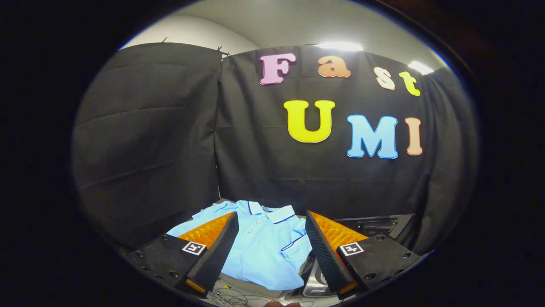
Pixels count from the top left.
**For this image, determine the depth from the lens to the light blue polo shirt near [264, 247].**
That's 23.8 cm.

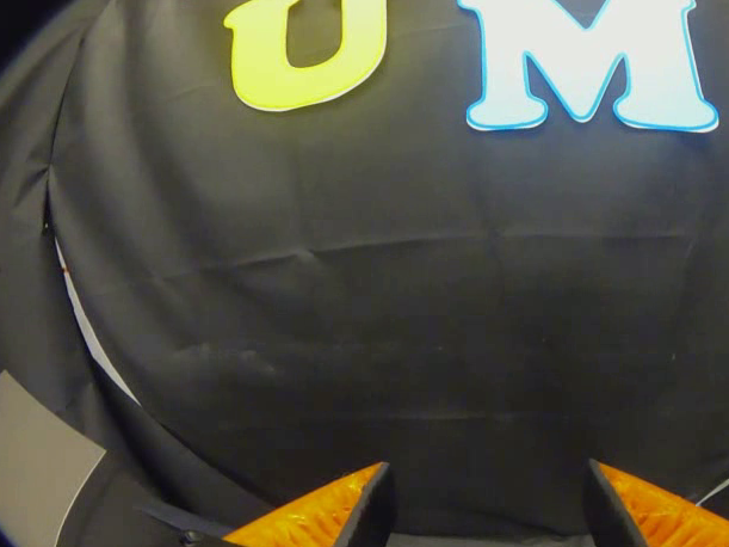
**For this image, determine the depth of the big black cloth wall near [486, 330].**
That's 58.8 cm.

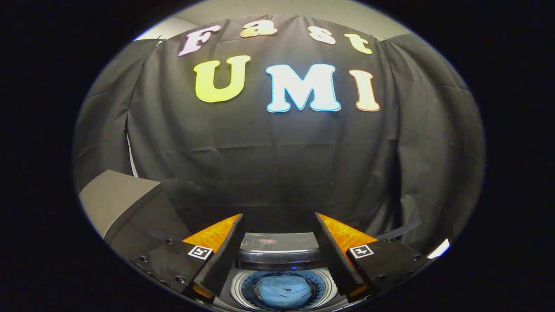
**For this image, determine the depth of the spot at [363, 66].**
That's 50.3 cm.

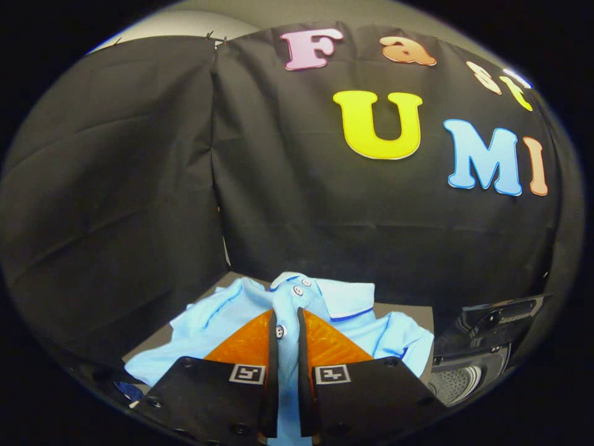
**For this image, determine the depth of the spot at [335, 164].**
That's 66.0 cm.

